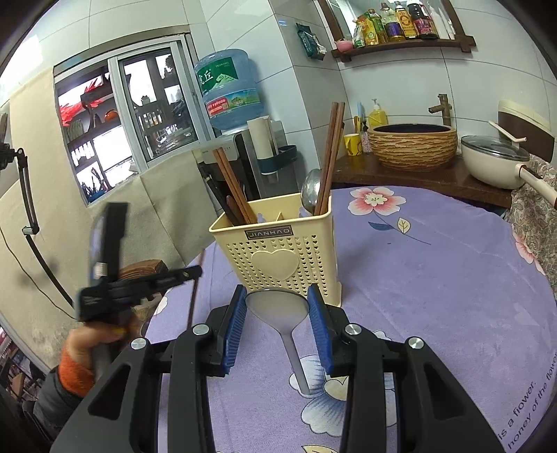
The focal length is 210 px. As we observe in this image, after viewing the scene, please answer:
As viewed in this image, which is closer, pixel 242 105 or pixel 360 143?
pixel 242 105

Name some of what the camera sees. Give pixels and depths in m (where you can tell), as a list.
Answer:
- woven basin (413, 146): 0.549 m
- grey spoon (289, 335)
- chopstick (193, 301): 0.373 m
- lidded pot (494, 160)
- cream plastic utensil holder (279, 251): 0.235 m

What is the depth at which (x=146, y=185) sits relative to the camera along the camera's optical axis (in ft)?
2.800

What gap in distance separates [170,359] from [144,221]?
3.340ft

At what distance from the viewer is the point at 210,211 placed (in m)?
1.121

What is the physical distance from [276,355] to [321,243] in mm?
156

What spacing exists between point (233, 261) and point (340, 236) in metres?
0.249

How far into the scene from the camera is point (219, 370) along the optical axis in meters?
0.066

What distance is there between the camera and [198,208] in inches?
42.21

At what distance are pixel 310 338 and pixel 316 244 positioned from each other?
130mm

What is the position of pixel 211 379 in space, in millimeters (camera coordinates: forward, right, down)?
(227, -89, 192)

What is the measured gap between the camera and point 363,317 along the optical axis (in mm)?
255

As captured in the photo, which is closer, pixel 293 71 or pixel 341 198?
pixel 341 198

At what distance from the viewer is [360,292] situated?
295mm

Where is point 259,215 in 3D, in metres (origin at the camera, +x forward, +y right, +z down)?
(0.295, -0.025, -0.027)

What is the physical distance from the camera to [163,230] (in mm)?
957

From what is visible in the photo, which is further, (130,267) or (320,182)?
(130,267)

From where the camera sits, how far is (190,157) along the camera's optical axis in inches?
38.58
